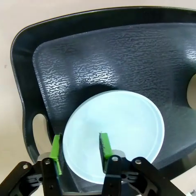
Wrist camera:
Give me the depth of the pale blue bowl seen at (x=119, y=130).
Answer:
The range from the camera to the pale blue bowl seen at (x=119, y=130) is 17.7 centimeters.
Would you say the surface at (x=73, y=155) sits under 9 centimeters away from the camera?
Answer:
No.
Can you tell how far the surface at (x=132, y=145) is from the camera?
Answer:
Measured from the camera, the surface at (x=132, y=145) is 18.2 centimeters away.
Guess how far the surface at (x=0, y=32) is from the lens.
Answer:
Measured from the camera, the surface at (x=0, y=32) is 15.3 centimeters away.
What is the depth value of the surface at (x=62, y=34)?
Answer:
The surface at (x=62, y=34) has a depth from the camera of 16.6 centimeters.
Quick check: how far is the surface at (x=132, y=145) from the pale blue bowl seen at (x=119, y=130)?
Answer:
Straight-line distance, the surface at (x=132, y=145) to the pale blue bowl seen at (x=119, y=130): 2.8 centimeters.
